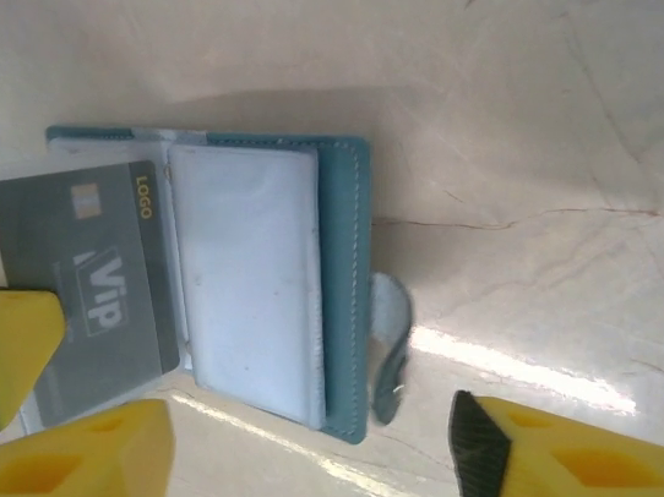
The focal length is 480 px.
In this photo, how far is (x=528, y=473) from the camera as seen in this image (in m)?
0.065

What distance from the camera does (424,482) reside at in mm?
188

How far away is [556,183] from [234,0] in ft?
0.390

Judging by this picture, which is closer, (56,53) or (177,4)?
(177,4)

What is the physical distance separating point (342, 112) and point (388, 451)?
0.129 metres

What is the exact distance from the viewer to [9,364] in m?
0.124

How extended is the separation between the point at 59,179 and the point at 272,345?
8.5cm

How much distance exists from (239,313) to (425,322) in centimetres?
6.4

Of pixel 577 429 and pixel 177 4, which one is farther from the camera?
pixel 177 4

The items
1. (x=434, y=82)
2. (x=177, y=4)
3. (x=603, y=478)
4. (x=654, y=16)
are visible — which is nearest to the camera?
(x=603, y=478)

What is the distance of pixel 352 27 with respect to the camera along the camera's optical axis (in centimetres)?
14.8

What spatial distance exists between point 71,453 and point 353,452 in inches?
5.80

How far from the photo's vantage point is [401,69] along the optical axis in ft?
0.480

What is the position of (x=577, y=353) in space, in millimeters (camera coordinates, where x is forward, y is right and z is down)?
(151, 75, 32)

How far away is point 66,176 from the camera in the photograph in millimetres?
145

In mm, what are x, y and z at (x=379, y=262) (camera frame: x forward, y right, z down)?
(168, 16, 5)

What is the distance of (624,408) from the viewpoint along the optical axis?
0.495 ft

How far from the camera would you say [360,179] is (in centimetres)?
14.1

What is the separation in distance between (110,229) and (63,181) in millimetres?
22

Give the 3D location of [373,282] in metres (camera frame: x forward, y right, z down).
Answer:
(0.162, 0.013, 0.011)

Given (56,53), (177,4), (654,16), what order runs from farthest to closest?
1. (56,53)
2. (177,4)
3. (654,16)

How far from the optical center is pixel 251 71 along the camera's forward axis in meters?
0.165

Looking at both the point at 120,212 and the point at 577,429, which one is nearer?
the point at 577,429
